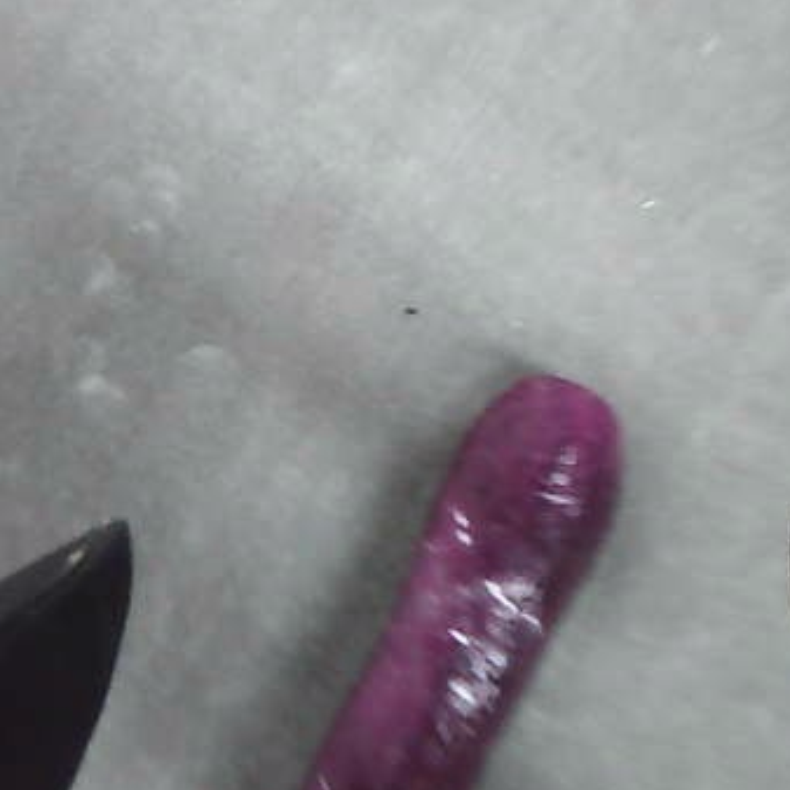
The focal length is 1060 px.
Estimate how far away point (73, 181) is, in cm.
32.2
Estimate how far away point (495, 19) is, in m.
0.32
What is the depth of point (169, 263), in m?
0.31
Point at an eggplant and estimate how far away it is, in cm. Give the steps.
Location: (472, 662)
Edges: (386, 623), (523, 686)
Size in pixels = √((523 − 386)² + (686 − 623)²) = 151 px
Physical size ≈ 3.4 cm
Depth = focal length × physical size / size in pixels = 1060 × 3.4 / 151 = 23.9 cm
